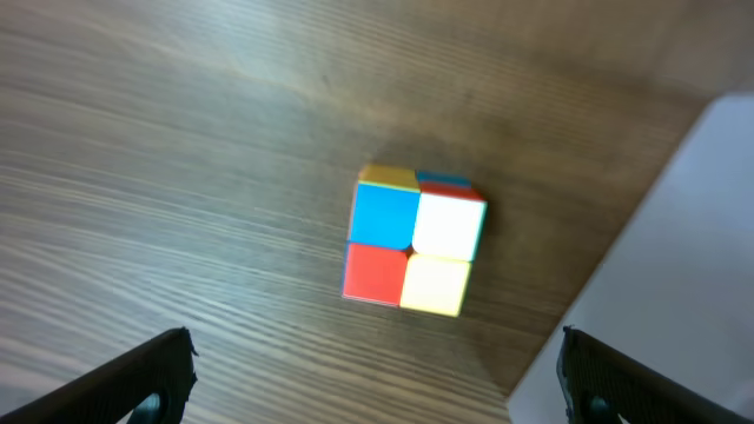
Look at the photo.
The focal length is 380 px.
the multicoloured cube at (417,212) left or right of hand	right
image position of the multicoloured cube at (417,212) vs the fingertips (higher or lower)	higher
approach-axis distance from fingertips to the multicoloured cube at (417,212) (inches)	2.4
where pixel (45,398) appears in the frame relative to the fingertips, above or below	below
